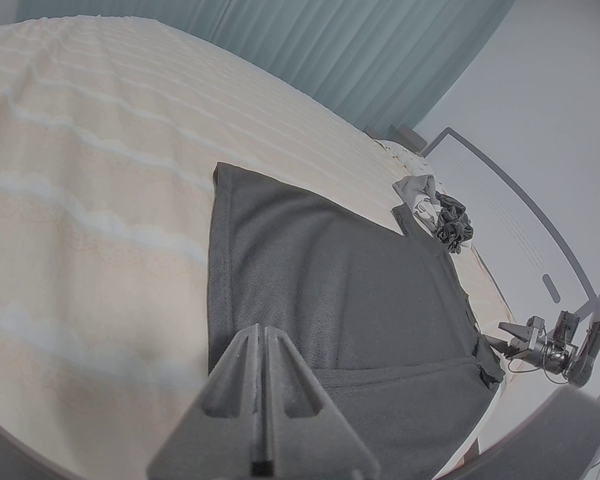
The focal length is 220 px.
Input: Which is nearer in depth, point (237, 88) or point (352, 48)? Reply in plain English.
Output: Checking point (237, 88) against point (352, 48), the one with less depth is point (237, 88).
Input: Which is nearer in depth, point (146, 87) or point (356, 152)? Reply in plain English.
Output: Checking point (146, 87) against point (356, 152), the one with less depth is point (146, 87).
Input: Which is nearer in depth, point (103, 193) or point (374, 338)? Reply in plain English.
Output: Checking point (103, 193) against point (374, 338), the one with less depth is point (103, 193).
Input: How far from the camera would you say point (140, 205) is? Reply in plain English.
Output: Seen from the camera, point (140, 205) lies at a depth of 12.8 centimeters.
